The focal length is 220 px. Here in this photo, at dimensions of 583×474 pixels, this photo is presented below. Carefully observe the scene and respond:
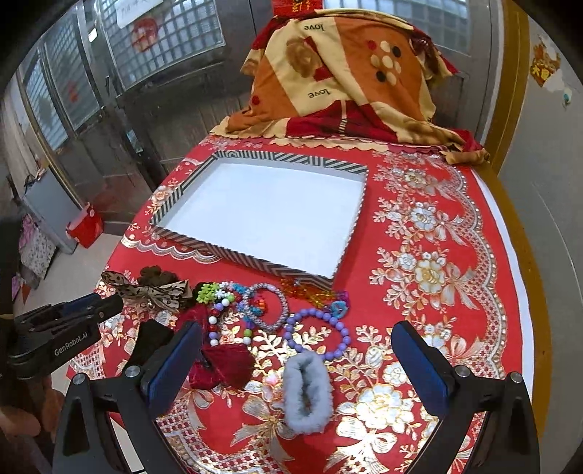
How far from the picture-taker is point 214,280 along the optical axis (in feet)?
0.974

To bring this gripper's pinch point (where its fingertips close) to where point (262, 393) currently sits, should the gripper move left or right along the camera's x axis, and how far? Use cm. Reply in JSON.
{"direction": "left", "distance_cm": 3.5}

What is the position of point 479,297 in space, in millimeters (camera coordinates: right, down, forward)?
(260, 54, 231)

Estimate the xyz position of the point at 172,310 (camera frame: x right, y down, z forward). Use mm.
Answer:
(-161, 68, 261)

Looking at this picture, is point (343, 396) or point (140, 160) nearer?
point (343, 396)

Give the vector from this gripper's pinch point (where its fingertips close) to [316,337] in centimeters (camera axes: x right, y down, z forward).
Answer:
(2.4, 5.3, 11.2)

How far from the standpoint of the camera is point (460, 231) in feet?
0.967

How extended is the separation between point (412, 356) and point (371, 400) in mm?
155

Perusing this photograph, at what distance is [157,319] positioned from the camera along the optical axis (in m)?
0.271

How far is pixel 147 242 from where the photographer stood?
1.181ft

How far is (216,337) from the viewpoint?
245 mm

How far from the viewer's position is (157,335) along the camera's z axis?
9.15 inches

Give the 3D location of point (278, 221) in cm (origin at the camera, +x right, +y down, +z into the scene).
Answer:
(-2.4, -5.7, 34.1)

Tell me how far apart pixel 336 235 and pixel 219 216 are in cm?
19.7

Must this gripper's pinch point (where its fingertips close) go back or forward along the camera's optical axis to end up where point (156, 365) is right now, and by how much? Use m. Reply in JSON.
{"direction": "back", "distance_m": 0.061}

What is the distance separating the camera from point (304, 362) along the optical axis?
0.192m

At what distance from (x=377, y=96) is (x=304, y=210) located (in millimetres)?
401

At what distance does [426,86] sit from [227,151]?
0.591 metres

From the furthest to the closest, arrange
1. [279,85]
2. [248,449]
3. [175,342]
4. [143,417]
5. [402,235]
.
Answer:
[279,85] > [402,235] > [248,449] > [175,342] > [143,417]

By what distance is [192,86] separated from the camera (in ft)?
2.146

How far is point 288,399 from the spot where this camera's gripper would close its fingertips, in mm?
95

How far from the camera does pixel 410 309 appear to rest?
243mm

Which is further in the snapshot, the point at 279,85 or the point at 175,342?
the point at 279,85

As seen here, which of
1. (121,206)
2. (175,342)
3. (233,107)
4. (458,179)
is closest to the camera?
(175,342)

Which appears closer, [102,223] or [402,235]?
[402,235]

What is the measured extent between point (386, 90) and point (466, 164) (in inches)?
11.18

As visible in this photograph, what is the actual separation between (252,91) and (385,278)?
610 millimetres
